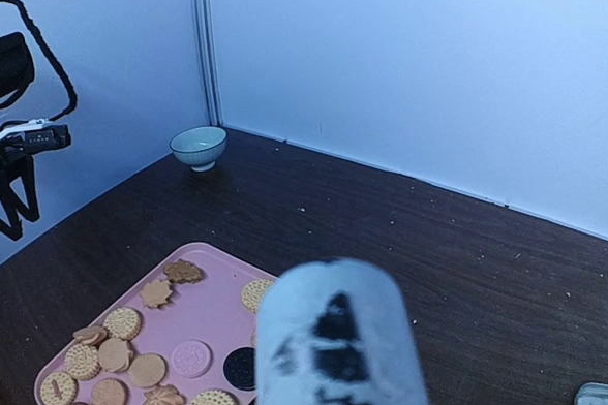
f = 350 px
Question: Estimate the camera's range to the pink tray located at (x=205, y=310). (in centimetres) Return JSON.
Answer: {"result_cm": 37.3}

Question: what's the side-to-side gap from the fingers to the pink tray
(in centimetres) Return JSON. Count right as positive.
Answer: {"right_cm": -15.5}

